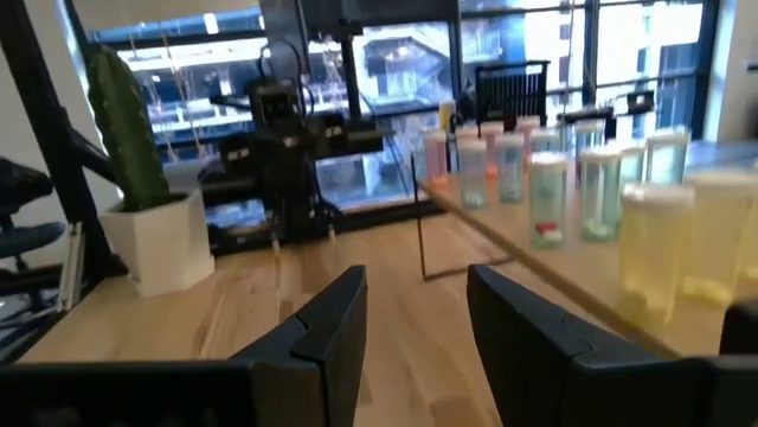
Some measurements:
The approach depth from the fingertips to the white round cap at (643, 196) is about 5.6 cm.
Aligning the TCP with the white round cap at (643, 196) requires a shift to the right.
